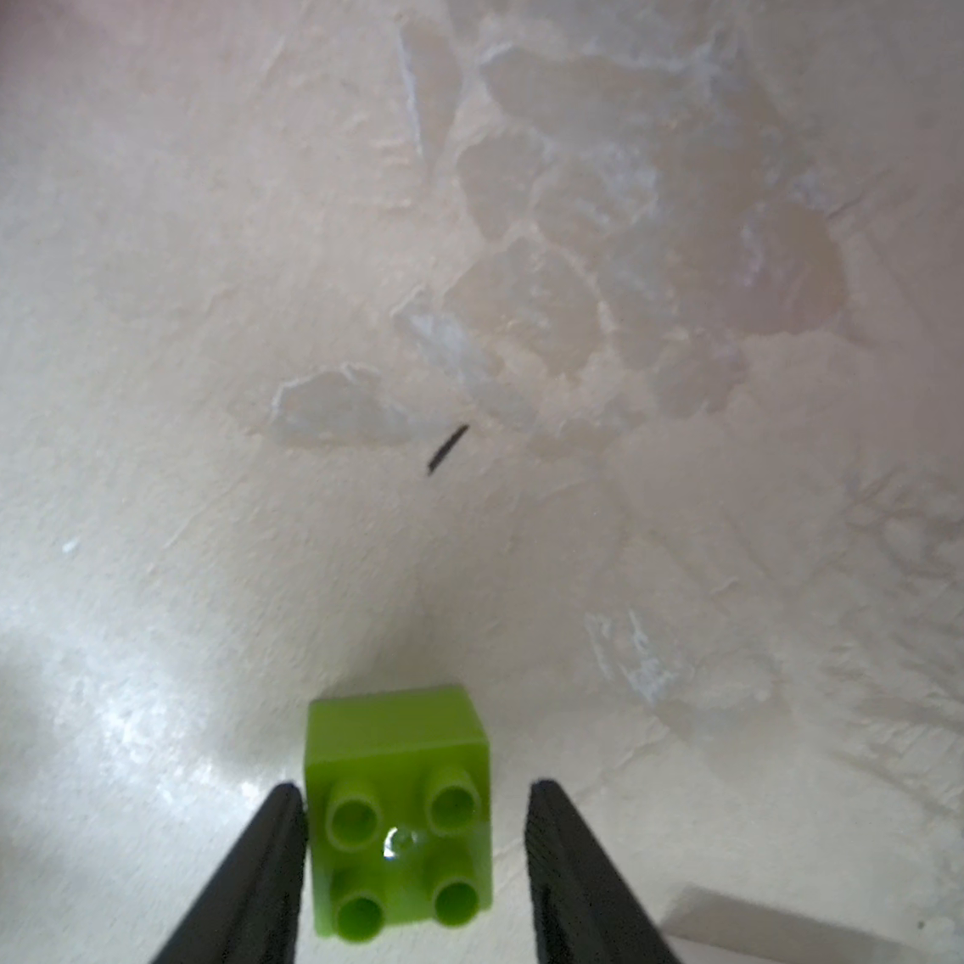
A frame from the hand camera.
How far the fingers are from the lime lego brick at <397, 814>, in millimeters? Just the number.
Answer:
5
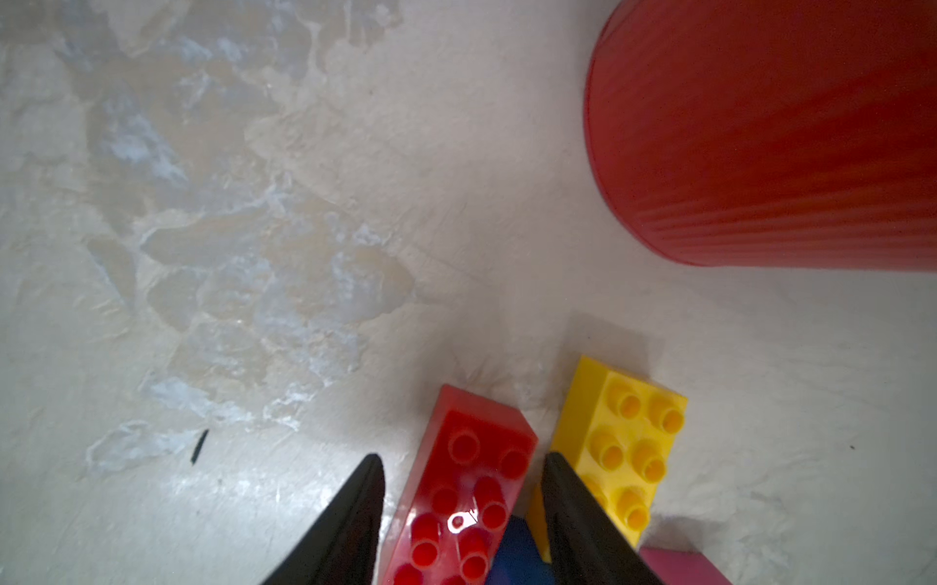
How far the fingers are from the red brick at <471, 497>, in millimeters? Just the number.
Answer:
12
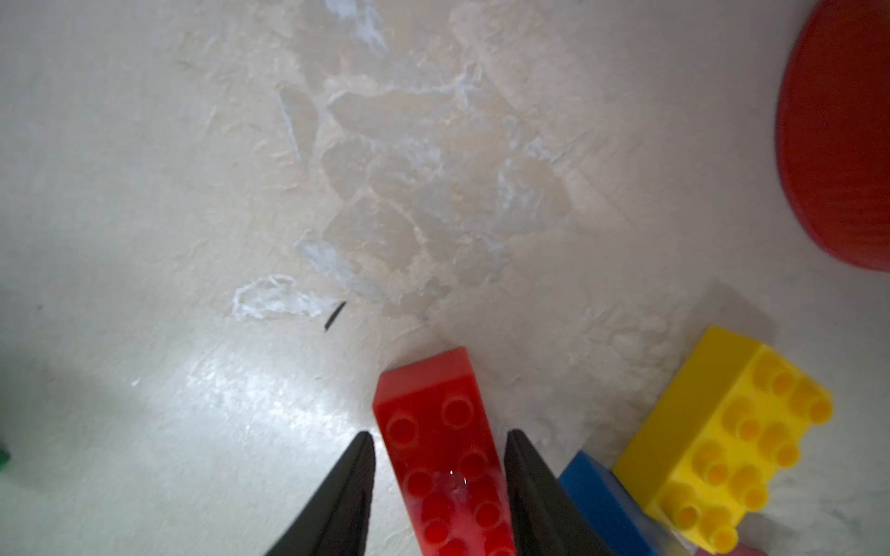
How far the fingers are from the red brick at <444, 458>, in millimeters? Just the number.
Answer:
6
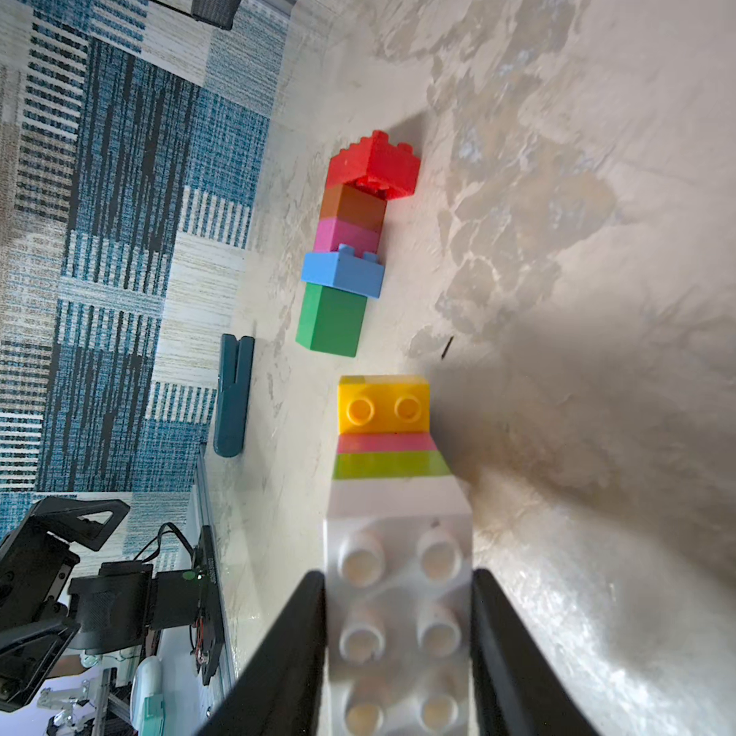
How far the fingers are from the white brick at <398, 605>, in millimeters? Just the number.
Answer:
9
